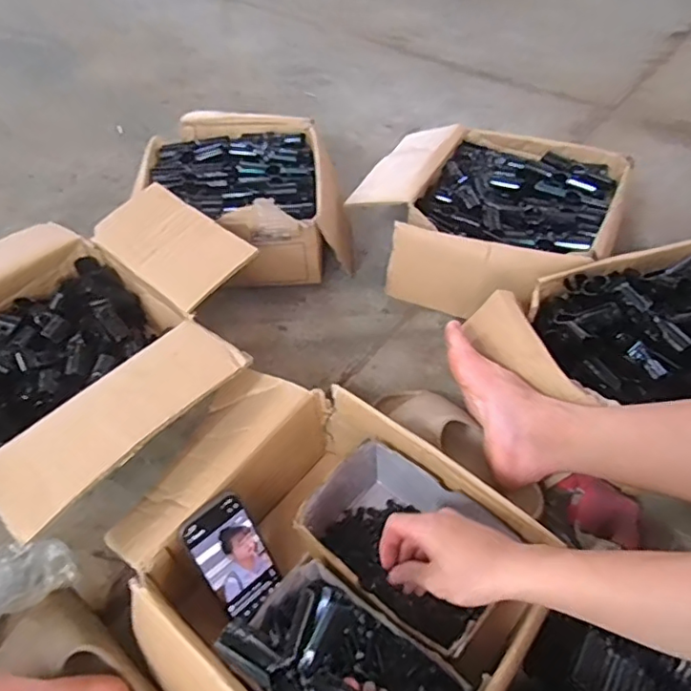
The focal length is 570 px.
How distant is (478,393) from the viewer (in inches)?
28.45

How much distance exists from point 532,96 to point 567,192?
1.919ft

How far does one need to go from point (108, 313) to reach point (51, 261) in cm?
14.7

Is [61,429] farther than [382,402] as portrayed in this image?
No

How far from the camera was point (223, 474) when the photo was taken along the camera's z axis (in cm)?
61.4

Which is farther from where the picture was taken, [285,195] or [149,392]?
[285,195]

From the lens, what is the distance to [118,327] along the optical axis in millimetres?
839

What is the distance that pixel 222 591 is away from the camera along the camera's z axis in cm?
60.7

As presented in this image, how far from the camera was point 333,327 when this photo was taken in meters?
0.954

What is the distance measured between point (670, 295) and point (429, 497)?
0.414 m

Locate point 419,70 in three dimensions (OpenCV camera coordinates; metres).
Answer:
(0.204, -0.760, 1.579)

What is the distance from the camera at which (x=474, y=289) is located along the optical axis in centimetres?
90.9

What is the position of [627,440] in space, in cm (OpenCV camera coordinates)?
(29.4, 9.9, 59.6)

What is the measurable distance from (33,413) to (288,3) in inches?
64.35

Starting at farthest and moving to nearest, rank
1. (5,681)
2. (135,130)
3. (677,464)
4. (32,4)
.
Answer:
(32,4) → (135,130) → (677,464) → (5,681)

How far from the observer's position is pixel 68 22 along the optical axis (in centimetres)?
185.4

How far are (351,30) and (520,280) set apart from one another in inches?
48.84

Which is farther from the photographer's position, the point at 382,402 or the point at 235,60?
the point at 235,60

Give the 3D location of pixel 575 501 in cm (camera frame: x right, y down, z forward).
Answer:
(28.2, 19.1, 70.2)

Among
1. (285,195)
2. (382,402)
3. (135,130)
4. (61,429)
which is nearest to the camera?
(61,429)

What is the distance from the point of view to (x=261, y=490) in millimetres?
644

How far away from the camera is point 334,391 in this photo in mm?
696

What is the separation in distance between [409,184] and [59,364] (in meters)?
0.650
